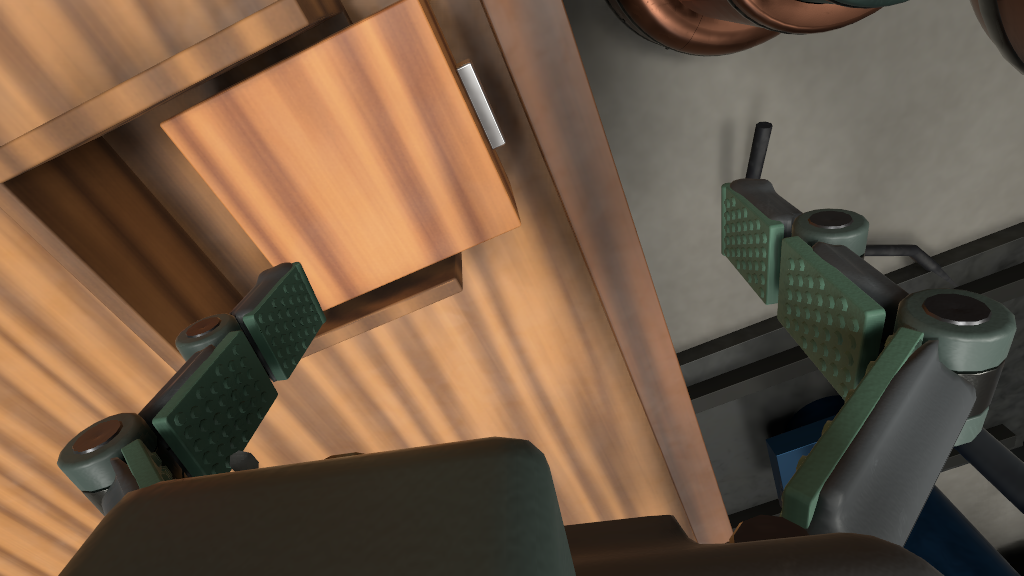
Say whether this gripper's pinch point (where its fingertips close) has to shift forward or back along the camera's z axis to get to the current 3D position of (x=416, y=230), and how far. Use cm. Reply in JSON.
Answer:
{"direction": "forward", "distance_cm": 18.6}

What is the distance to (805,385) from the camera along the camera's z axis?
1.762 metres

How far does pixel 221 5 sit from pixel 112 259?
19.1 centimetres

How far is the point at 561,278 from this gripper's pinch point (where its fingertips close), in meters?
0.334

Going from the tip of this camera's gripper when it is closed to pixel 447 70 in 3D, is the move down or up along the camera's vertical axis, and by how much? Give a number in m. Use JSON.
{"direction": "up", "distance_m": 0.119}

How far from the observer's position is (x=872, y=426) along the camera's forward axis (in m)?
0.074

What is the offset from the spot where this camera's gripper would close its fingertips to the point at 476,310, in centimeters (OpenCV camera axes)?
(-3.4, 3.3, 34.0)

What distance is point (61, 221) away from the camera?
327mm

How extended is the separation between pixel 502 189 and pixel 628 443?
41.9cm

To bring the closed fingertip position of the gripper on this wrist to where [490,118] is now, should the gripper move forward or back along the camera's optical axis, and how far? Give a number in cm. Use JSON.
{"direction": "forward", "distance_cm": 18.3}

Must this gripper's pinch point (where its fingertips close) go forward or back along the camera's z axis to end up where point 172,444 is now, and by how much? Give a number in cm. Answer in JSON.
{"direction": "back", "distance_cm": 5.8}

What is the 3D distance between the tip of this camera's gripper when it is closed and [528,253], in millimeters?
313

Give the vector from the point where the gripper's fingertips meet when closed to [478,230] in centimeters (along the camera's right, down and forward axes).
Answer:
(-2.2, -3.0, 19.0)

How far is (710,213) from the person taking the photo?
1.443 meters

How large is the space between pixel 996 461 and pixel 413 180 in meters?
1.695

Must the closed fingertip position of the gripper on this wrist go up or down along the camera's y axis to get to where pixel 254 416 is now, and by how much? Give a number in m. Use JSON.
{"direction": "down", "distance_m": 0.045}

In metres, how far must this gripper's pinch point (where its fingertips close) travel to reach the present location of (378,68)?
0.191

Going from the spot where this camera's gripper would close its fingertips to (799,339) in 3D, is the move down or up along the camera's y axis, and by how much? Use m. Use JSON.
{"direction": "down", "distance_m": 0.023}

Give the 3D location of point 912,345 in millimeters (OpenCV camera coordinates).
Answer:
(66, 10, 85)

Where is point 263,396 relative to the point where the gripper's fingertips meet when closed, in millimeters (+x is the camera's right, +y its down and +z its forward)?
(-68, 41, -29)
